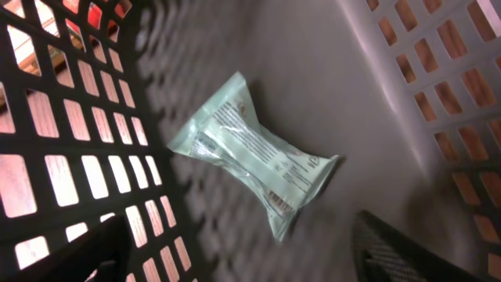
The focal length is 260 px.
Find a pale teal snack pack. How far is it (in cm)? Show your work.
Position in the image: (250, 160)
Edges: (200, 107), (311, 201)
Apparent span = sqrt((311 - 200)^2 + (201 - 107)^2) = 145 px
Physical span ≈ 13.2 cm
Depth = focal length * physical span / apparent span = 260 * 13.2 / 145 = 23.7 cm
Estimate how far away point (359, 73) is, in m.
0.234
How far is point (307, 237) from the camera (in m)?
0.238
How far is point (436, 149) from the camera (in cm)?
20.5
